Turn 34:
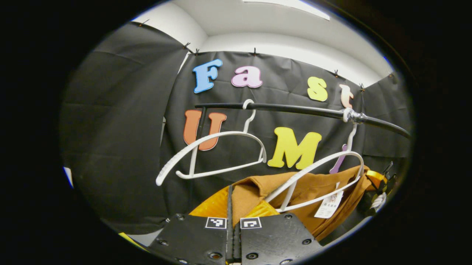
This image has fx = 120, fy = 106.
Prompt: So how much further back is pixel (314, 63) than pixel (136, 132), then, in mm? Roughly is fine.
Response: About 146 mm

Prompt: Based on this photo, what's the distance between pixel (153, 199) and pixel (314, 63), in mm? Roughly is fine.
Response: About 1893 mm

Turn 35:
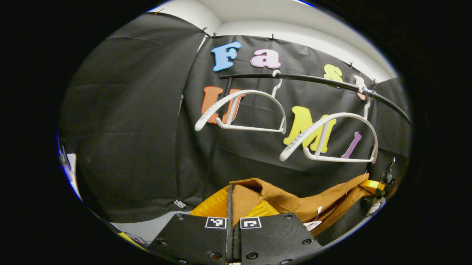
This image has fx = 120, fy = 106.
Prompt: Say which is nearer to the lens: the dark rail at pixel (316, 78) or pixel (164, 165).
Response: The dark rail at pixel (316, 78)

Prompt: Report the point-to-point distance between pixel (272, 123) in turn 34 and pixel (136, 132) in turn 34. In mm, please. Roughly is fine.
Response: About 880 mm

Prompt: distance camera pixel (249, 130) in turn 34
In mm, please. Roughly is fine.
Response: About 717 mm

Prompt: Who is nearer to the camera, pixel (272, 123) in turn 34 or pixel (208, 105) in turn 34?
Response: Pixel (208, 105) in turn 34

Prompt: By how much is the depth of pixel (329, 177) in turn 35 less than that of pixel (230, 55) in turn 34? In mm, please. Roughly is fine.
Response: 155 mm

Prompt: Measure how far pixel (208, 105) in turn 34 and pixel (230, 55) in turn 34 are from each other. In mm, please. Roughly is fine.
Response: About 781 mm

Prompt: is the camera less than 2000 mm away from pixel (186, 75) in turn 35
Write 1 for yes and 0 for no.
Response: 1

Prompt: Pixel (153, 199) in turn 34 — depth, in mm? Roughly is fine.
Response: About 630 mm

